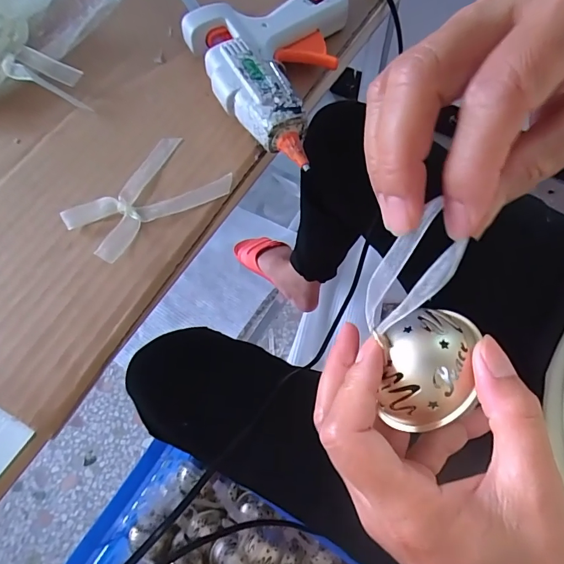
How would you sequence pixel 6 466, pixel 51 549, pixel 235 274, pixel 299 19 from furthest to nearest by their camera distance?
pixel 235 274
pixel 51 549
pixel 299 19
pixel 6 466

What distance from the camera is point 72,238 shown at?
225 mm

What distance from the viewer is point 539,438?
0.510 feet

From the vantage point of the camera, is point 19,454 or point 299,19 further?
point 299,19

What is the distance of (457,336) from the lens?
0.601 ft

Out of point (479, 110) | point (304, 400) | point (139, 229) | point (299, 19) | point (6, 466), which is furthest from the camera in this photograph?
point (304, 400)

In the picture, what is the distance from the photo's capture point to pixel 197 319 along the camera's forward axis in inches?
39.16

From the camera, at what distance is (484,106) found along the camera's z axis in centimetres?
12.8

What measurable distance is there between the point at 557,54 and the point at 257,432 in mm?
362

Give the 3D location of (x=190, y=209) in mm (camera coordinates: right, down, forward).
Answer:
(-51, -41, 232)

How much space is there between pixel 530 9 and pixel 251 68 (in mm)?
147

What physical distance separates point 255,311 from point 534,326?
65.4 cm

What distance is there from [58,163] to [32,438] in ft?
0.496

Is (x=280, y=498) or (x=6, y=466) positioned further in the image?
(x=280, y=498)

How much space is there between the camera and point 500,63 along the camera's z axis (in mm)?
128

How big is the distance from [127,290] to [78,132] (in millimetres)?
112

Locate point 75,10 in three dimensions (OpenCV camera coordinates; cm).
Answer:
(-13.7, -18.1, 27.6)

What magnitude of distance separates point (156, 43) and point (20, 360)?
0.218 meters

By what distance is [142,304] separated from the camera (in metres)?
0.213

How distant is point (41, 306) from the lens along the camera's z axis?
0.211m

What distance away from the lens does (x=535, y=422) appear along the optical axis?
0.515 feet

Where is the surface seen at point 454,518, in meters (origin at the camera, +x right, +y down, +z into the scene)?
(0.064, 0.088, 0.154)

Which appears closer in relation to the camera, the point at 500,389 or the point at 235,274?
the point at 500,389
